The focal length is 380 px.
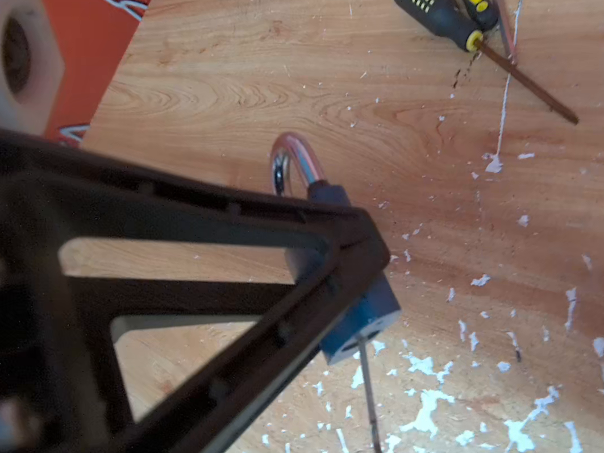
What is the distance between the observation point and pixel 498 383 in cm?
19.5

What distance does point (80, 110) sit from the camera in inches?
26.01

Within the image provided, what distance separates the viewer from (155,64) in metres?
0.570

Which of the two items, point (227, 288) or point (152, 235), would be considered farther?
point (227, 288)

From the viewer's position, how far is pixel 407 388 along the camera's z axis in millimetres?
226

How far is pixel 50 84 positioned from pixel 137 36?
0.561m

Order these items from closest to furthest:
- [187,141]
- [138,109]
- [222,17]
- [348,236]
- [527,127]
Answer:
[348,236] < [527,127] < [187,141] < [222,17] < [138,109]

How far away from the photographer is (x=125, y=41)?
27.01 inches

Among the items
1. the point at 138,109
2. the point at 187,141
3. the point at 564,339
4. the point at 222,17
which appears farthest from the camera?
the point at 138,109

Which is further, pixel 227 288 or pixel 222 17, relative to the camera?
pixel 222 17

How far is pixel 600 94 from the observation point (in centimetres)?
21.5

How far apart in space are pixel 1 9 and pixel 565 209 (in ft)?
0.814

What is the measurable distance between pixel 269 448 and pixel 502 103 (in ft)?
0.927

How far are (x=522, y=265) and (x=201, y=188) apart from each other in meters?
0.201

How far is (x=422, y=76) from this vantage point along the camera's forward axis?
0.305m

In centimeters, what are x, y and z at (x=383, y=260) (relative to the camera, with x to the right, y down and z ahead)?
(1.9, 0.7, 8.6)

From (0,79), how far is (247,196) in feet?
0.241

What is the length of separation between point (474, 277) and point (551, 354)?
6.2 centimetres

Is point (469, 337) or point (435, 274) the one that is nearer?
point (469, 337)

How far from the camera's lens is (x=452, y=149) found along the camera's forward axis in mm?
266

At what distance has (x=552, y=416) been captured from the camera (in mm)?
173

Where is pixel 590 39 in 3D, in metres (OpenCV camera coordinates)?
(0.194, -0.119, 0.231)

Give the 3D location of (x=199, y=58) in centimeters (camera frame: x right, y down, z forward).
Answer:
(-11.4, -18.5, 51.4)
